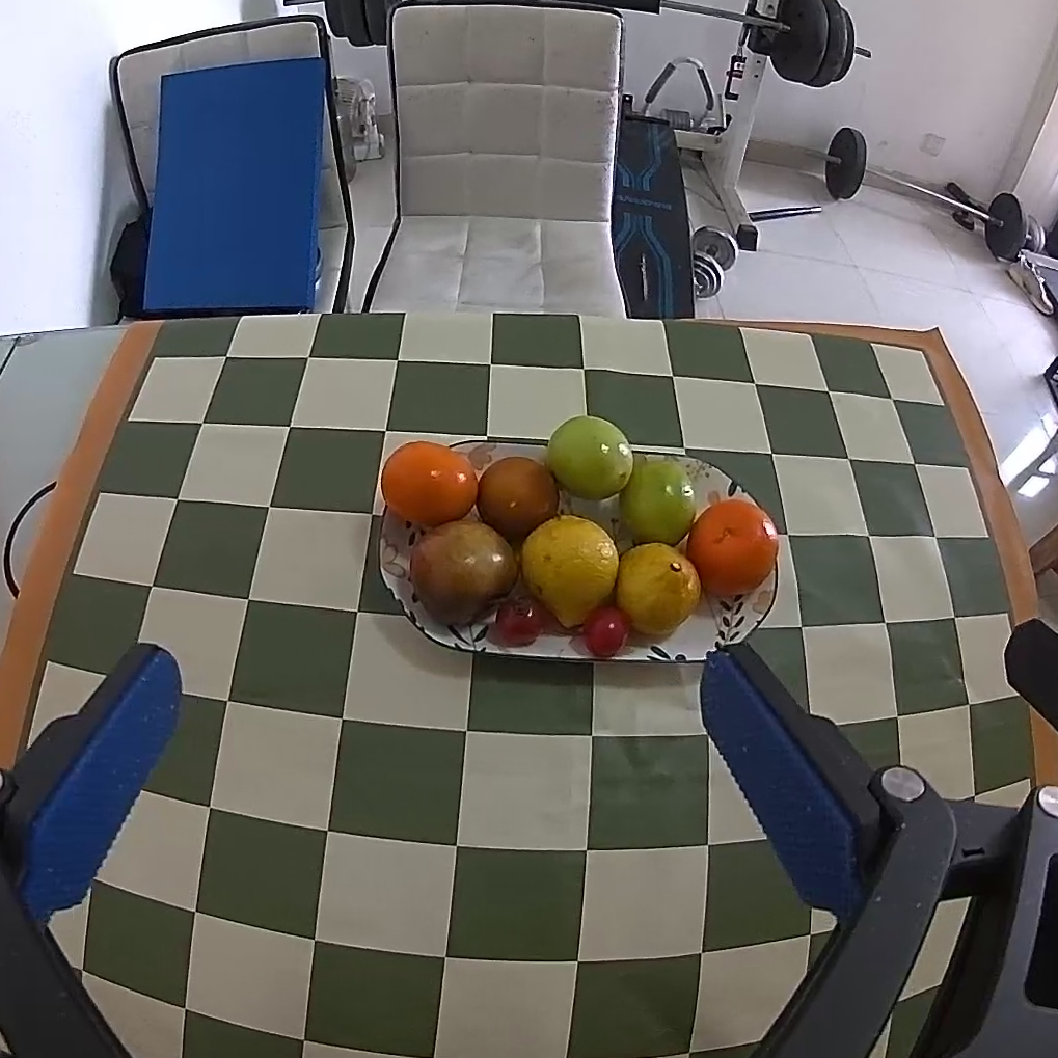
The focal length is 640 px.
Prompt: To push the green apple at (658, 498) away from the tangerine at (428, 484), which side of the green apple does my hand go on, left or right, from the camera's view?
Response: Left.

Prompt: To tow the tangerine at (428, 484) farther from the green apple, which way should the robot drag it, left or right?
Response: Left.

